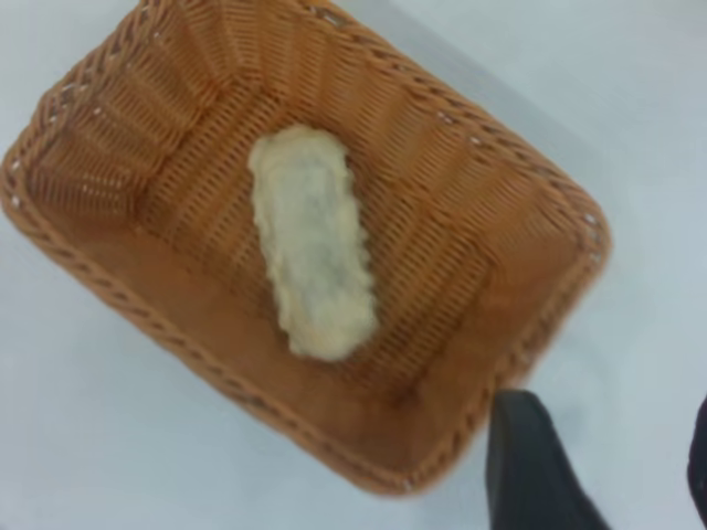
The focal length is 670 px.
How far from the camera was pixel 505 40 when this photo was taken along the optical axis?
47.4cm

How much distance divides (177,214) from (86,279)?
102 mm

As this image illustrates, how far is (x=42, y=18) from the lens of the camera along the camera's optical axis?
47.8 cm

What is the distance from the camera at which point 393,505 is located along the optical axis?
1.440 feet

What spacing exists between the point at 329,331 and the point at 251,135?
152 mm

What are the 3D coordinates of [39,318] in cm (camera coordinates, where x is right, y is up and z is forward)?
(-20.6, -3.2, 45.3)

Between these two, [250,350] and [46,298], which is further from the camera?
[46,298]

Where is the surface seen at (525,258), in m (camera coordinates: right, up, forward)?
(0.108, 0.007, 0.409)

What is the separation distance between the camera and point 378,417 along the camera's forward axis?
41.5cm

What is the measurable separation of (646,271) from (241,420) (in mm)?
289

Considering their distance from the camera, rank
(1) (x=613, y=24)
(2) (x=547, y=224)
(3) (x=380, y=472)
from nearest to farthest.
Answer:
(3) (x=380, y=472)
(2) (x=547, y=224)
(1) (x=613, y=24)

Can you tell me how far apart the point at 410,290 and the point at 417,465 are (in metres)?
0.128

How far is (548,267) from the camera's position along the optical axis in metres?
0.381

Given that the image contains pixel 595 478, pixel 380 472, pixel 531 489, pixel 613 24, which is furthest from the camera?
pixel 613 24

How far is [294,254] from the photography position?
0.402 m

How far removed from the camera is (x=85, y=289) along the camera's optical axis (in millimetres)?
455

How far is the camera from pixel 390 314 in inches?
17.40

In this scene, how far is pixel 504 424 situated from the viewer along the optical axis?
0.359 feet

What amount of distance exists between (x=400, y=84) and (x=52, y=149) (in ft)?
0.655

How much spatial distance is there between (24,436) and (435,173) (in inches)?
12.48

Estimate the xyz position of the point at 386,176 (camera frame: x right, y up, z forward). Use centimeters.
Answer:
(2.6, 6.3, 44.9)

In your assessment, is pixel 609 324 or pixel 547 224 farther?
pixel 609 324

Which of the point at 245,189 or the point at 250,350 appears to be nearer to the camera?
the point at 250,350
